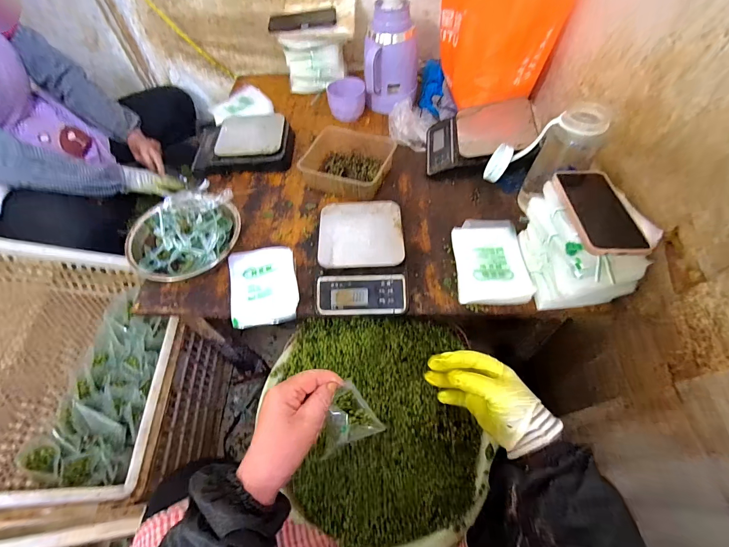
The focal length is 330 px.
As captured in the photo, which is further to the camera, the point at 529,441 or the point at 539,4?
the point at 539,4

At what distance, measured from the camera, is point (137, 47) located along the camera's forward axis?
94.2 cm

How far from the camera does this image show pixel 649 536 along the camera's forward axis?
0.453m

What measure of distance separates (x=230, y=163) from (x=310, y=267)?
337mm

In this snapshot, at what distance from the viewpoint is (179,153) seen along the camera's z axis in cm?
101.1

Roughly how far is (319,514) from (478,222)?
1.756 feet

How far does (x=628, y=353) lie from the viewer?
0.524 m

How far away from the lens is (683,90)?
42.2cm

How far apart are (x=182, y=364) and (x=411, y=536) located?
0.556 m

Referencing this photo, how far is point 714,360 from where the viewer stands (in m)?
0.389

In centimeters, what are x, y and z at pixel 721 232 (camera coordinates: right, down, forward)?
(40.1, -4.5, 37.6)

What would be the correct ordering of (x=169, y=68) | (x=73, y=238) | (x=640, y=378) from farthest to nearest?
(x=169, y=68), (x=73, y=238), (x=640, y=378)

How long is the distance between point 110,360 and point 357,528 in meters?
0.562

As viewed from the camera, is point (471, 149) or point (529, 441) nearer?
point (529, 441)

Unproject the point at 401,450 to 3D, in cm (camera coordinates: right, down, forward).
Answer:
(5.6, 26.5, 49.6)

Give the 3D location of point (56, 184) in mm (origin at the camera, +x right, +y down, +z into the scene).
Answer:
(-711, -204, 768)

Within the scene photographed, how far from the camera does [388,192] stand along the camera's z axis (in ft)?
2.308

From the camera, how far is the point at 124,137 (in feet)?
3.098

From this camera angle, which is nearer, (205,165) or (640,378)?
(640,378)

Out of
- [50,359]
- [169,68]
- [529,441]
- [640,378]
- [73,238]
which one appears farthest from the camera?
[169,68]

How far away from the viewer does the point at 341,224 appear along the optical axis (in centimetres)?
58.8

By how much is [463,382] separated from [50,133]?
3.676 ft

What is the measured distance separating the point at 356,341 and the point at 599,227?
45.4cm
